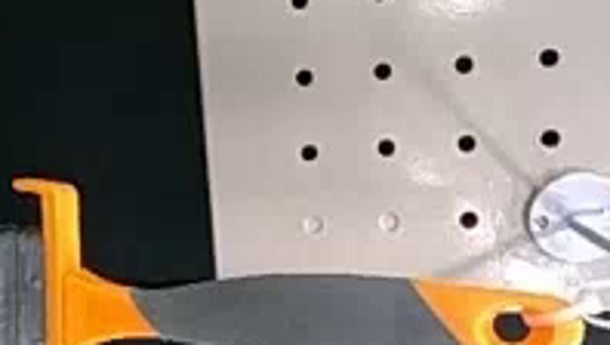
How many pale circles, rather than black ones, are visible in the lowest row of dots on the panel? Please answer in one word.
Two

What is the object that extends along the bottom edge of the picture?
It is a brush-like tool with an orange and grey handle.

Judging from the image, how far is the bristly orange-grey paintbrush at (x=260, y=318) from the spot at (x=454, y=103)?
4.9 inches

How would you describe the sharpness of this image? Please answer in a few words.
Slightly soft and blurry.

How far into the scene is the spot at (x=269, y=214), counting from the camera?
10.8 inches

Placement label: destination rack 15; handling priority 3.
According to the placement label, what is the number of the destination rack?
The destination is rack 15.

